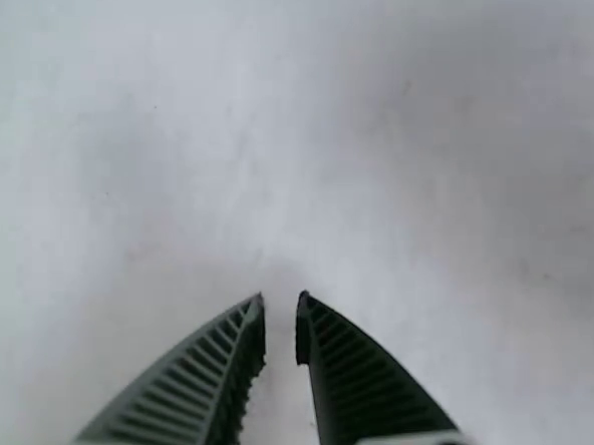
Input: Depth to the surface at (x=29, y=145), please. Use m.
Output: Roughly 0.196 metres.
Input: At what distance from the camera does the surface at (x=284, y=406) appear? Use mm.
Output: Roughly 146 millimetres.
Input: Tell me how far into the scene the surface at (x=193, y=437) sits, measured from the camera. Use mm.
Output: It's 81 millimetres away.
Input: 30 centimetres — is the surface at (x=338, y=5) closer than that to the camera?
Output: Yep.
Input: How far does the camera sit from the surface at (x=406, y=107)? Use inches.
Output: I'd estimate 6.3 inches.
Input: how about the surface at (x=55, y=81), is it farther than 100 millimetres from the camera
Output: Yep.
